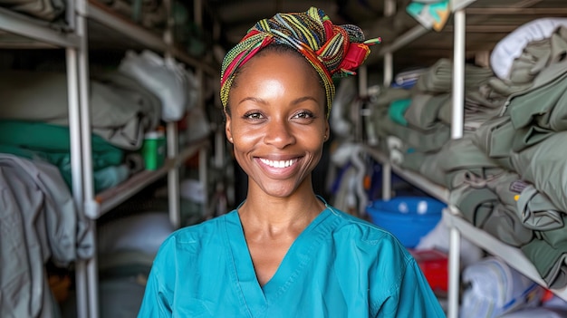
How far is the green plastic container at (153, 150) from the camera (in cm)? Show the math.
Opposite edges: (153, 131), (153, 170)
True size ≈ 16.9 cm
Size in the image = 170 - 131 = 39 px
Focal length ≈ 490 px
Distance = focal length × true size / size in the image = 490 × 16.9 / 39 = 212.3 cm
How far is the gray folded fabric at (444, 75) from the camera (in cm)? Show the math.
Opposite edges: (421, 75), (488, 79)
True size ≈ 24.1 cm
Size in the image = √((488 - 421)² + (79 - 75)²) = 67 px
Distance = focal length × true size / size in the image = 490 × 24.1 / 67 = 176.3 cm
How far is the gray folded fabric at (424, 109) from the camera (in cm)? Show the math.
Opposite edges: (404, 116), (450, 95)
True size ≈ 19.6 cm
Size in the image = √((450 - 404)² + (116 - 95)²) = 51 px
Distance = focal length × true size / size in the image = 490 × 19.6 / 51 = 188.3 cm
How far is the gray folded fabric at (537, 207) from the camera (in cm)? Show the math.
Opposite edges: (522, 189), (559, 228)
True size ≈ 10.8 cm
Size in the image = √((559 - 522)² + (228 - 189)²) = 54 px
Distance = focal length × true size / size in the image = 490 × 10.8 / 54 = 98.0 cm
